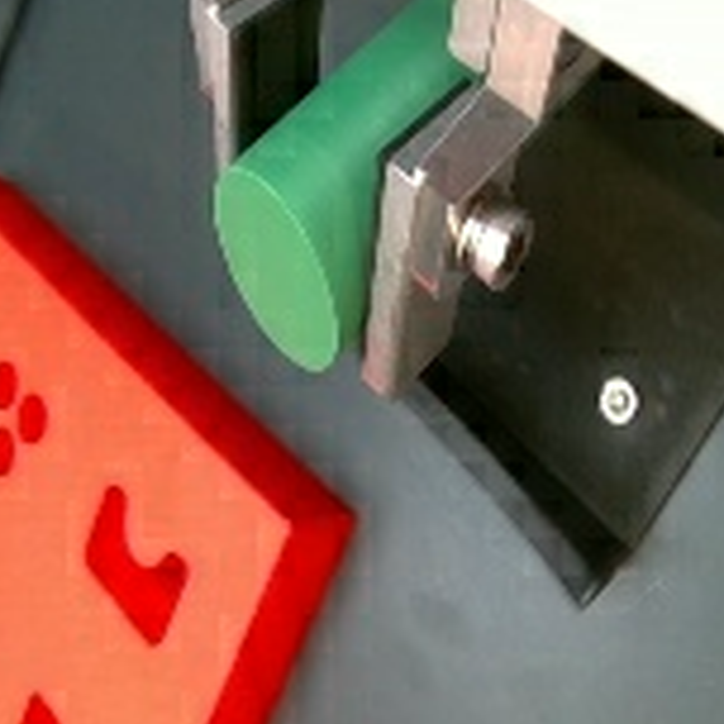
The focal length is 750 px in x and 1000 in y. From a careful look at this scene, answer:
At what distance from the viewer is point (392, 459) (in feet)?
0.873

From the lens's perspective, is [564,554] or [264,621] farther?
[264,621]

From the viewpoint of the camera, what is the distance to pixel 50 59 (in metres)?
0.353

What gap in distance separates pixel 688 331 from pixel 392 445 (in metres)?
0.097

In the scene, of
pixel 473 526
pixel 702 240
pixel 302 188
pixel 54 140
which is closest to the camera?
pixel 302 188

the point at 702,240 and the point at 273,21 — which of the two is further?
the point at 702,240

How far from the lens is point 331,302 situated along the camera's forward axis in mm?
131

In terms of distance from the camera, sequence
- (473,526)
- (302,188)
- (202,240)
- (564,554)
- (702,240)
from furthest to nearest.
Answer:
(202,240), (473,526), (702,240), (564,554), (302,188)

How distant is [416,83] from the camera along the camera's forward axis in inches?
5.77

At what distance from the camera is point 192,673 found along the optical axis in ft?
0.775

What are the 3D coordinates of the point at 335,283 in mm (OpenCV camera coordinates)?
(-5, -10, 131)

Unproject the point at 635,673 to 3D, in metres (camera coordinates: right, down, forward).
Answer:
(0.082, 0.071, 0.229)

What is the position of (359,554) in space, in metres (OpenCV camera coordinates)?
(-0.001, 0.052, 0.269)

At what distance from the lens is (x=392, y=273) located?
0.125 m

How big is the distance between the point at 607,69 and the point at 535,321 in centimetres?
6.1

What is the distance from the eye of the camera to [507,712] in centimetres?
24.3

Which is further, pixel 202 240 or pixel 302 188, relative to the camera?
pixel 202 240

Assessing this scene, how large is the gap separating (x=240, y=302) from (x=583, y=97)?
0.445 ft

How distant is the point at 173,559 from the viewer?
0.834 ft

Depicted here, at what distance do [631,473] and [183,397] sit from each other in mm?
147

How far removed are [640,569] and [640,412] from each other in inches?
1.41

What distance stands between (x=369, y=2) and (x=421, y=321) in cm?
17.8

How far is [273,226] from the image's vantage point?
0.434 feet
